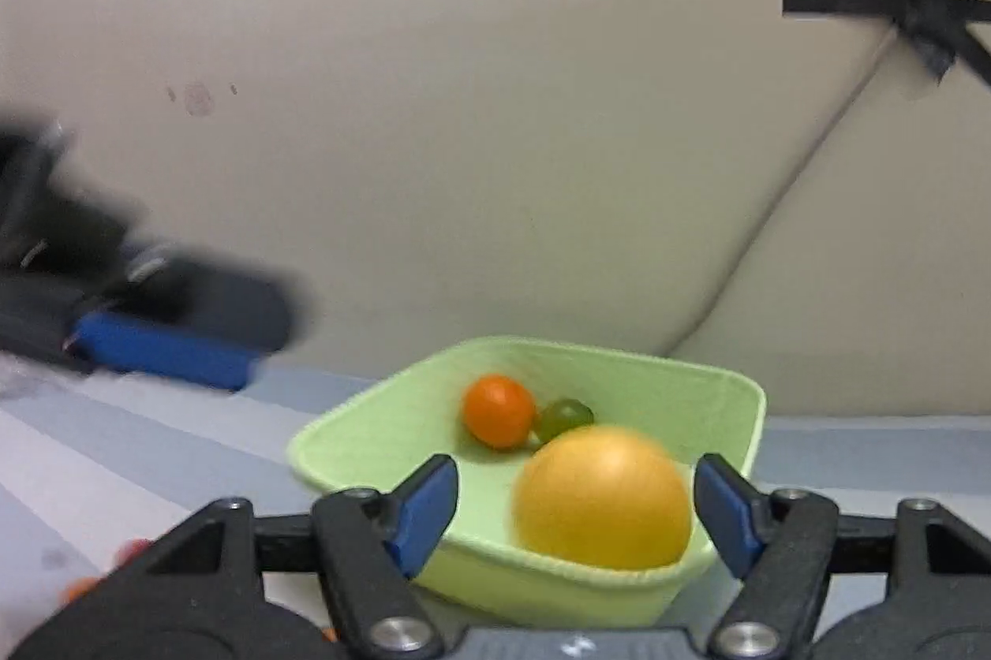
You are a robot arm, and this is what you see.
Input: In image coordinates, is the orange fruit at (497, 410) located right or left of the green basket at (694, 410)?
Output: left
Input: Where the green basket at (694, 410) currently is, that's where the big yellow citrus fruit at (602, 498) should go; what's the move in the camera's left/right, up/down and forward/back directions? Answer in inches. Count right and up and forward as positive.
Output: [+2.3, +0.5, +4.7]
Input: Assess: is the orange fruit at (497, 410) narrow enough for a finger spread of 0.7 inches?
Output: no
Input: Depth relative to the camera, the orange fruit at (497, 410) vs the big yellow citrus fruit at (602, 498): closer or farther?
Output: farther
